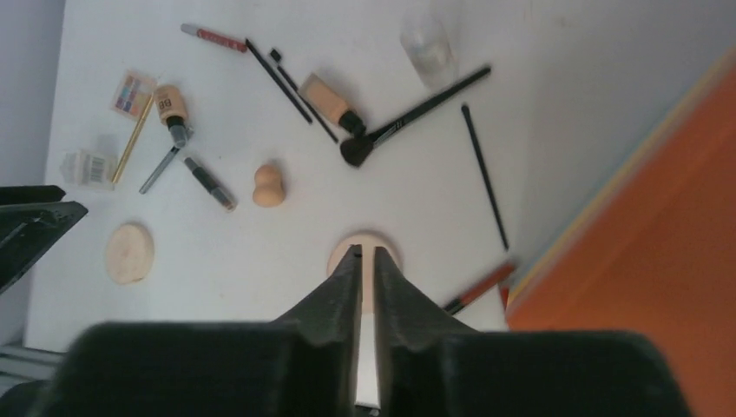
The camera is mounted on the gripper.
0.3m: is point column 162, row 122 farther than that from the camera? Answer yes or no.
yes

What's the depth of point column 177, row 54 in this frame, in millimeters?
Depth: 581mm.

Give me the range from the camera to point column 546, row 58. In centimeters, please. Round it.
39cm from the camera.

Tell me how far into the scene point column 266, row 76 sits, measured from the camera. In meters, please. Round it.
0.51m.

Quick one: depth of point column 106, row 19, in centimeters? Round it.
65cm, roughly.

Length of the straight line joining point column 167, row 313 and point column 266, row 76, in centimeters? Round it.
About 36cm apart.

